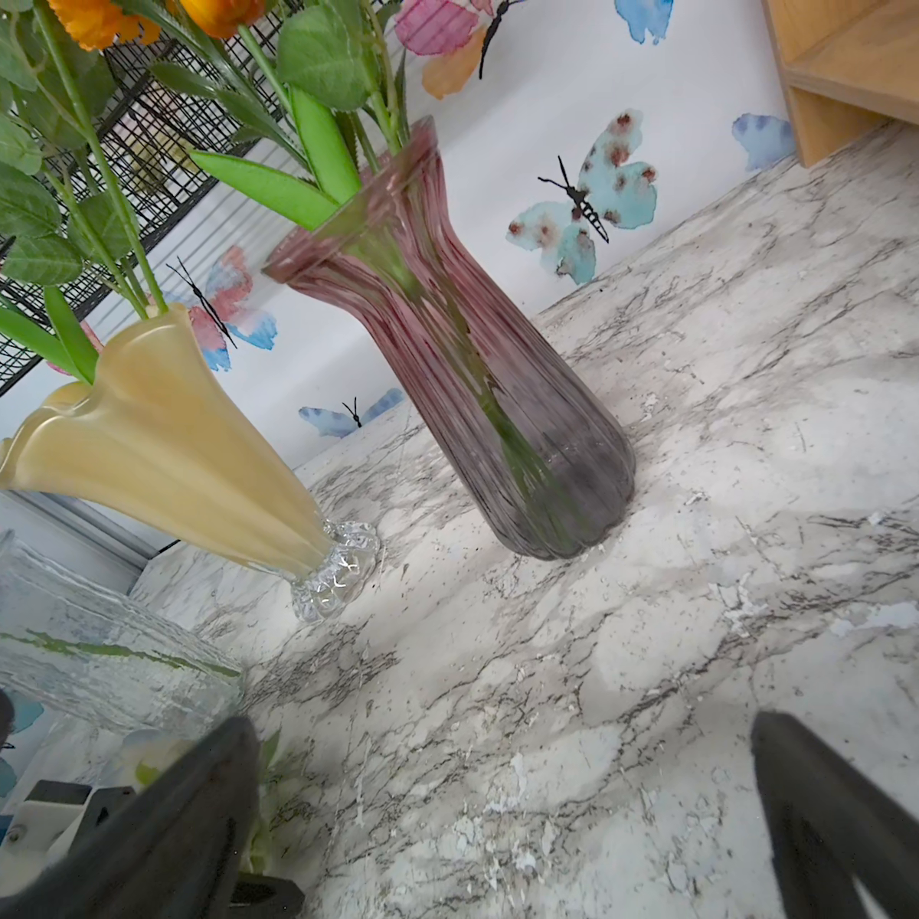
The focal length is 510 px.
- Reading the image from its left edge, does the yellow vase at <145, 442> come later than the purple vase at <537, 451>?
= no
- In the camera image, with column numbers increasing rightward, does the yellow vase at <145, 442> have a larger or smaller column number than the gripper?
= smaller
